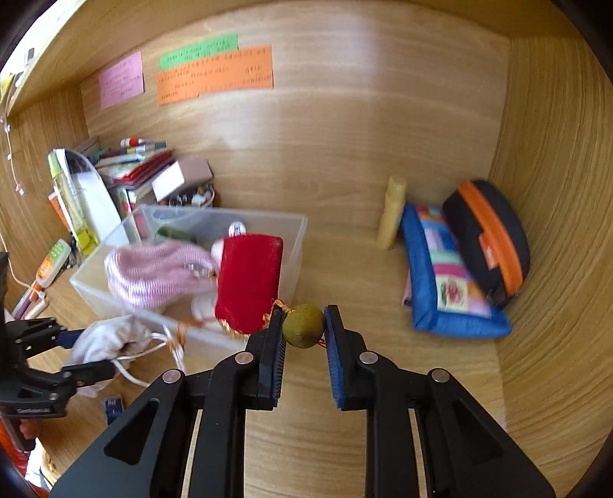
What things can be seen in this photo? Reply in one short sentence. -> There are black grippers, a red pouch with a round olive bead, a clear bin holding a pink ribbed item, a blue pouch, a black and orange case, a pile of books, and paper notes on a wooden wall.
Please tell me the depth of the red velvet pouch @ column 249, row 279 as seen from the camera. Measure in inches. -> 5.5
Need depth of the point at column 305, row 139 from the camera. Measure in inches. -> 11.5
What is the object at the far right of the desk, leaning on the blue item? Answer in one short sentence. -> It is a black zip-up case with an orange stripe.
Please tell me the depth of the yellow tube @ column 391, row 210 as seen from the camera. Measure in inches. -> 10.8
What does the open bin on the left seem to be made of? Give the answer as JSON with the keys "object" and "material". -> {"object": "open bin", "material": "clear plastic"}
